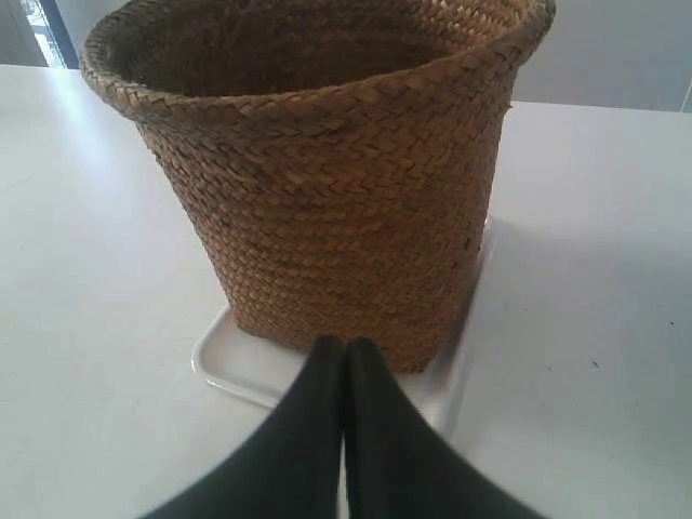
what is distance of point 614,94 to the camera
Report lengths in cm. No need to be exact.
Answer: The distance between the camera and point 614,94 comes out to 85 centimeters.
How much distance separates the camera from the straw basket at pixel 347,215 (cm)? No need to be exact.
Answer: The estimated depth of the straw basket at pixel 347,215 from the camera is 28 centimeters.
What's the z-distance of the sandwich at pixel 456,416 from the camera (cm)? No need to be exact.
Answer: This photo doesn't show any sandwich.
